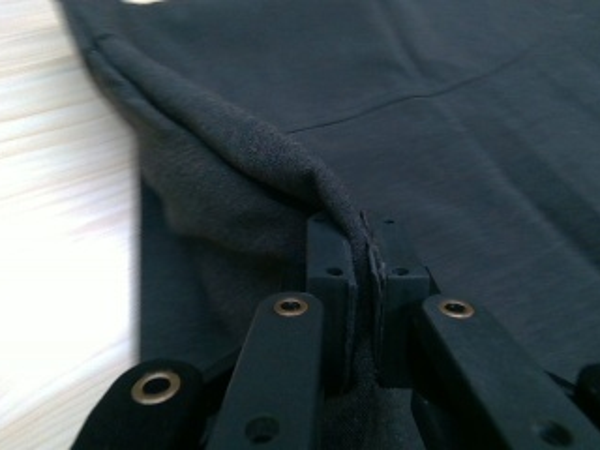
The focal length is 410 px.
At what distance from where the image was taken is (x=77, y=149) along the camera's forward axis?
21.0cm

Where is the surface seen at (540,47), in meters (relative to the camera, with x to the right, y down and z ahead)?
(0.170, -0.125, 0.277)

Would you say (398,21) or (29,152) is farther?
(398,21)

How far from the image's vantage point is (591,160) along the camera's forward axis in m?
0.22

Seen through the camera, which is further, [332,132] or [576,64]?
[576,64]

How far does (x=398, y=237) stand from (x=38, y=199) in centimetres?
17.7

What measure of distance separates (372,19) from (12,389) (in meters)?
0.28

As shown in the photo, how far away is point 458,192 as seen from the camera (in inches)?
8.08

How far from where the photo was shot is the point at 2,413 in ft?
0.50

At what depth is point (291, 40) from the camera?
0.844ft

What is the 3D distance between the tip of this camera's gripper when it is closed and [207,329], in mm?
83

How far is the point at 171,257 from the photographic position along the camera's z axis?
7.18 inches

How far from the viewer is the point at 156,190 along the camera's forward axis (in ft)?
0.62

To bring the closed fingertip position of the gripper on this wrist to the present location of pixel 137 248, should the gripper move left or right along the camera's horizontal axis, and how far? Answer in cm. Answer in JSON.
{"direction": "left", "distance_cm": 8.7}

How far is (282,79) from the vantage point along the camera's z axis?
9.50 inches

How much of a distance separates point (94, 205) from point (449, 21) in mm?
258

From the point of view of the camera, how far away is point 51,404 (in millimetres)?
154

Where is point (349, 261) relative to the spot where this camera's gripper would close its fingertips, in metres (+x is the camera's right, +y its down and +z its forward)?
(-0.004, 0.000, -0.025)

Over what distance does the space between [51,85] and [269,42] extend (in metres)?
0.13

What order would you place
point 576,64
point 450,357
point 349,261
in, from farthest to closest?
point 576,64 → point 349,261 → point 450,357

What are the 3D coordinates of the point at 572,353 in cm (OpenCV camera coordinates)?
(11.5, 5.4, 16.5)

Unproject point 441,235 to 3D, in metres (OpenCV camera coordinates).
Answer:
(0.068, 0.005, 0.192)

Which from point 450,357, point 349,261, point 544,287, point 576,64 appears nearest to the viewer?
point 450,357

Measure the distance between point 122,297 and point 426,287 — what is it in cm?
14.0

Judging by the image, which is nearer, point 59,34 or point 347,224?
point 347,224

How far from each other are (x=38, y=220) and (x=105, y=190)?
0.03 metres

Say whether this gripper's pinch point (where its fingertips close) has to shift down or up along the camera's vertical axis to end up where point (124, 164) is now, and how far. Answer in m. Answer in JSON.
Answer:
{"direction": "up", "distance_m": 0.038}
